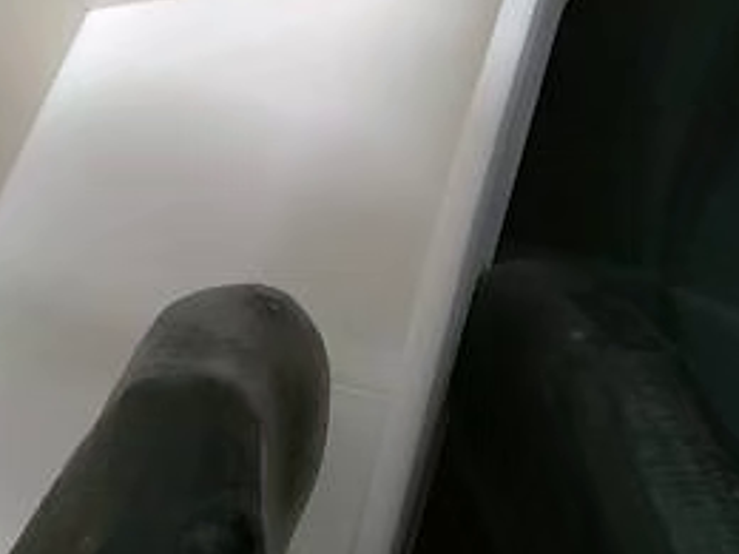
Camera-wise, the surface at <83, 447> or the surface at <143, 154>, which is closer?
Looking at the surface at <83, 447> and the surface at <143, 154>, the camera sits closer to the surface at <83, 447>.
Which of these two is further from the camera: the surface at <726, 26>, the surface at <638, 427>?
Ranking the surface at <726, 26> and the surface at <638, 427> by depth, the farther comes out as the surface at <726, 26>.
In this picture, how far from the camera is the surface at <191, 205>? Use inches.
From where the picture was taken, the surface at <191, 205> is about 5.4 in away.
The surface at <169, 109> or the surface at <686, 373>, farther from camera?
Ranking the surface at <169, 109> and the surface at <686, 373> by depth, the farther comes out as the surface at <169, 109>.
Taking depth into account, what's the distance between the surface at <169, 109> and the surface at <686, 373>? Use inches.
From the surface at <169, 109> to the surface at <686, 373> it is 3.5 in.
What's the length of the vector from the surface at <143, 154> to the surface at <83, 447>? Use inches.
distance from the surface at <143, 154> to the surface at <83, 447> is roughly 3.0 in
